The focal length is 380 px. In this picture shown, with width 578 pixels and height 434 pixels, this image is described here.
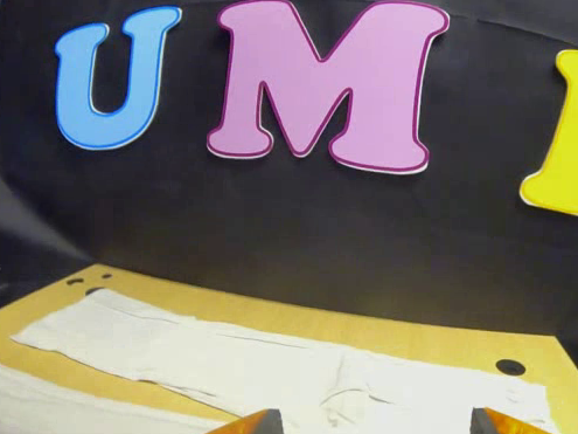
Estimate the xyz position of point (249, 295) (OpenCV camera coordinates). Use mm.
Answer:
(-85, 178, 751)

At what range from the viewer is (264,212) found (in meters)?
0.655

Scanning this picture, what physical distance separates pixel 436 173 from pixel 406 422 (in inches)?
15.98

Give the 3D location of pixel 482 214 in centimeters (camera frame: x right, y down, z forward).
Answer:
(30.2, -0.9, 53.3)

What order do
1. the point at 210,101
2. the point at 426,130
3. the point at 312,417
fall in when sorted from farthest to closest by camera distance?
the point at 210,101 > the point at 426,130 > the point at 312,417

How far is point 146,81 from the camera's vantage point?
614 mm

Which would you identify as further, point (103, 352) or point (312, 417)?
point (103, 352)

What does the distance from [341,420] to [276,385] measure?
0.382 feet

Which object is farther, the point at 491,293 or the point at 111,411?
the point at 491,293

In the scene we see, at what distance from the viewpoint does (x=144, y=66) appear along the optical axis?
1.980 ft

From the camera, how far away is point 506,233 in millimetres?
530

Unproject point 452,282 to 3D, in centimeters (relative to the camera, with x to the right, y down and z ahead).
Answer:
(28.2, 12.8, 59.8)

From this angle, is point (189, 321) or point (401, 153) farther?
point (189, 321)

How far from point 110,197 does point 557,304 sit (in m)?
0.938

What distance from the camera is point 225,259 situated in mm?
727

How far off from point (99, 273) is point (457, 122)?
0.872 meters

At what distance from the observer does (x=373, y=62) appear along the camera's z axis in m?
0.497

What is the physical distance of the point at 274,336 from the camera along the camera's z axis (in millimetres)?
603

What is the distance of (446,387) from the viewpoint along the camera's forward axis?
0.451m

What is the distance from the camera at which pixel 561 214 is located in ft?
1.588

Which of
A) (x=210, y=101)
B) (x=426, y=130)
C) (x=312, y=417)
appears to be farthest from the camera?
(x=210, y=101)

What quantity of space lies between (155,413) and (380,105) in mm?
572

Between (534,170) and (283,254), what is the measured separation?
18.08 inches
